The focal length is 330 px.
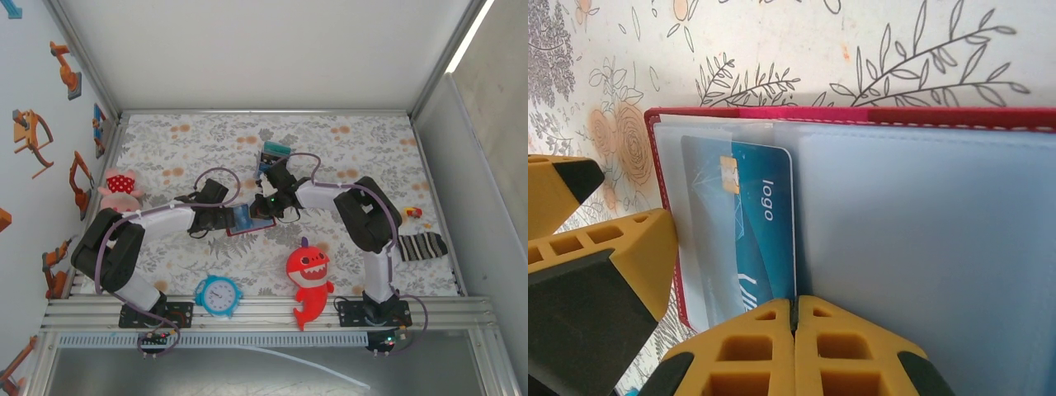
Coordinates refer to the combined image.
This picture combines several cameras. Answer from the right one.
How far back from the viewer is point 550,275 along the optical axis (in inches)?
3.52

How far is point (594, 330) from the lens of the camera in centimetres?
10.1

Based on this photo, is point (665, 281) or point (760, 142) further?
point (665, 281)

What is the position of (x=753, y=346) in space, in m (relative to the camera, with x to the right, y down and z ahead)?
(-0.009, 0.033, 0.072)

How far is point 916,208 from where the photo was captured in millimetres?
69

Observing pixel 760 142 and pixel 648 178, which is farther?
pixel 648 178

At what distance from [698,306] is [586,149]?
0.140 meters

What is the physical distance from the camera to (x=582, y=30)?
6.83 inches

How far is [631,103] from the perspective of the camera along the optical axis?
0.509ft

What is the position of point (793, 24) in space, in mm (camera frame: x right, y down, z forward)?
(0, -45, 85)

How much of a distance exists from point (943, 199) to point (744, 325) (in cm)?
5.1

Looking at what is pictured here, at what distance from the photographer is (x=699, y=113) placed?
0.113 m

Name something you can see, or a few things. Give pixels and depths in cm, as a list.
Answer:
- blue credit card (763, 239): 9.9 cm
- card holder (858, 117): 7.5 cm

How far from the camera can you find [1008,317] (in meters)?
0.064

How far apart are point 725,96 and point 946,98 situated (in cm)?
7.1

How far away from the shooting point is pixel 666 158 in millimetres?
128

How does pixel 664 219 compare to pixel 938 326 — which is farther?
pixel 664 219
